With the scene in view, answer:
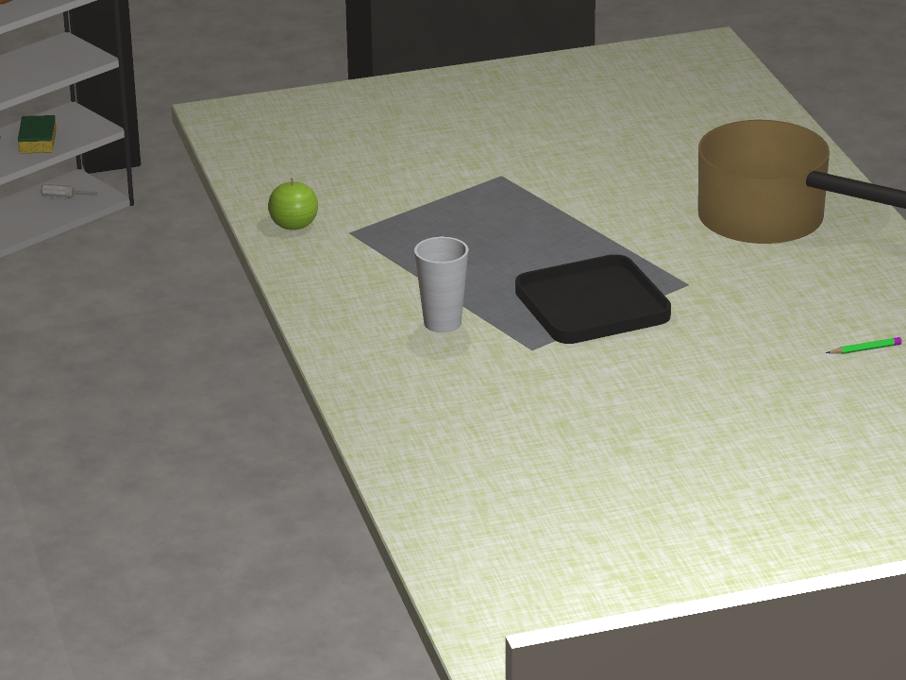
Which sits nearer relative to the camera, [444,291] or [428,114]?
[444,291]

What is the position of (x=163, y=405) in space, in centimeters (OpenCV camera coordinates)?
(-45.5, 10.3, 456.0)

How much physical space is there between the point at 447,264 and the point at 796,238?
51.6 cm

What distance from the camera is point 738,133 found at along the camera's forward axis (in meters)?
3.840

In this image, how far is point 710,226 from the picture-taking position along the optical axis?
377.4cm

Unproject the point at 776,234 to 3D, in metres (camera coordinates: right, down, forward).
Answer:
(0.417, -0.136, 3.737)

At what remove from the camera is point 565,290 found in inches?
143.26

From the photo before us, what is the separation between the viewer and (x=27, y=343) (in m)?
4.730

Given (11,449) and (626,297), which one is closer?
(626,297)

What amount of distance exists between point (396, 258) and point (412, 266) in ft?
0.101

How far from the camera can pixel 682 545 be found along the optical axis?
316.5 centimetres

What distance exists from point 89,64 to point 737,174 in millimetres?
1514

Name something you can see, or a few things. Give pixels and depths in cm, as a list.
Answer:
- tray (593, 298): 362.0 cm
- cup (442, 281): 351.6 cm

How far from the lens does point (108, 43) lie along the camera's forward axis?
5.120 meters

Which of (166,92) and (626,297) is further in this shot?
(166,92)

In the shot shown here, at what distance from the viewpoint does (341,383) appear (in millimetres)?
3461

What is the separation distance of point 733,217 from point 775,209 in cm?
5.6

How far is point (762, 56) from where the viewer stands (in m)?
5.627
